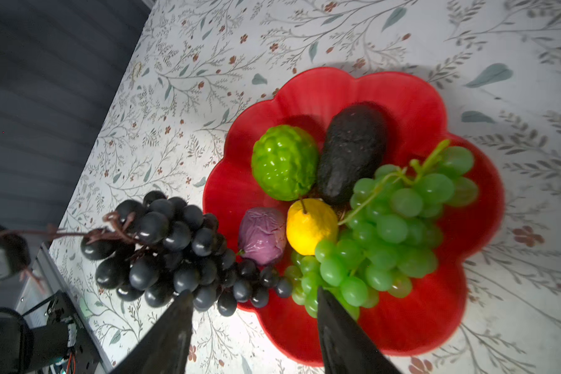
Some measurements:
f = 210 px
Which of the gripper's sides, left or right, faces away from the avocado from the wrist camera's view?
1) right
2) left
2
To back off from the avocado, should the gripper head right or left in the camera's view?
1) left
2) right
1
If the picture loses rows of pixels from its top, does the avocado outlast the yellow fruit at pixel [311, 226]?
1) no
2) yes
1
